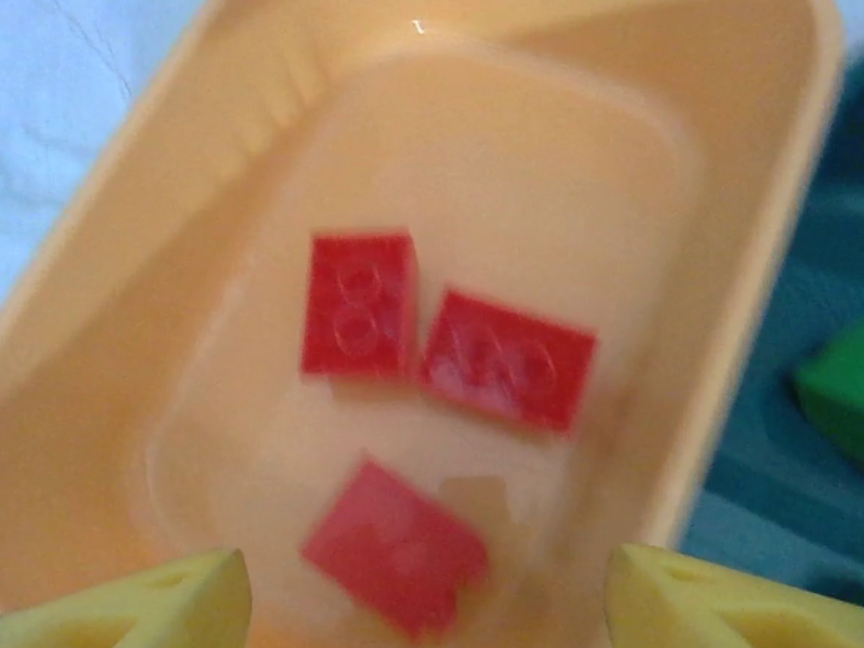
With the camera turned upside down around its lens axis, which side of the two-stud red brick seen at (360, 301) would the wider red brick seen at (509, 361) be on, left or right?
Answer: left
Compared with the wider red brick seen at (509, 361), which side edge of the frame is the green brick seen at (854, 392) closer to, left or right?
Answer: right
